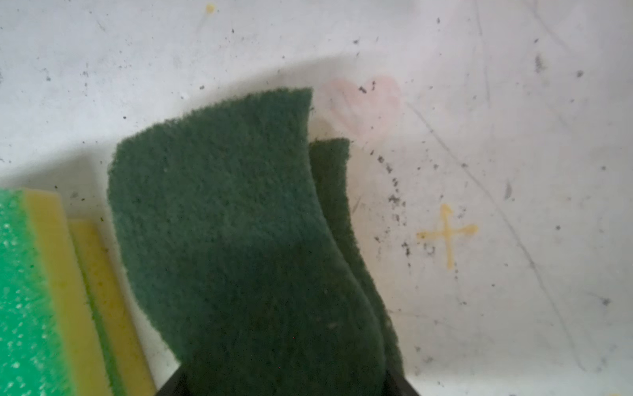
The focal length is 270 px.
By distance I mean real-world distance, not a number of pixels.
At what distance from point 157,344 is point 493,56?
0.201 meters

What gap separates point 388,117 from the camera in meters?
0.131

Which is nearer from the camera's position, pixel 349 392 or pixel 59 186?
pixel 349 392

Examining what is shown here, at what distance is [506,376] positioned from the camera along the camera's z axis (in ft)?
0.405

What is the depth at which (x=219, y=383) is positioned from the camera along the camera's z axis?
0.222 feet

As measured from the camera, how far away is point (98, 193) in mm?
121

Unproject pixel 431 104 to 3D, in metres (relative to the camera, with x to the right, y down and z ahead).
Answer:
(0.052, -0.039, 0.133)

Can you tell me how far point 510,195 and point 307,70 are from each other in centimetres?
10.7

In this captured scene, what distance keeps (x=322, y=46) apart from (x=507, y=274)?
0.129m

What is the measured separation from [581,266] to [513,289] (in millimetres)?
30

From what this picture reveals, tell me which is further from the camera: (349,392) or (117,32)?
(117,32)

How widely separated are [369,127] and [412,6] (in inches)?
2.19

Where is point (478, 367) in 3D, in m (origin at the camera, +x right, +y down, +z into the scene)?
(0.072, 0.072, 0.123)

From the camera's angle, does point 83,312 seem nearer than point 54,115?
Yes

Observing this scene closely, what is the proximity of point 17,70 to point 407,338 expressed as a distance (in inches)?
9.04

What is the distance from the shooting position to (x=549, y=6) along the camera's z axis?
0.455ft

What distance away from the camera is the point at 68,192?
120mm

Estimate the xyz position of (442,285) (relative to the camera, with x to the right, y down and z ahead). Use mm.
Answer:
(56, 38, 126)

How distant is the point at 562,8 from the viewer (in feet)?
0.455

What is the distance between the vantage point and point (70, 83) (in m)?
0.125

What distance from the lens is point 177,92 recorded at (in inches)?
5.02
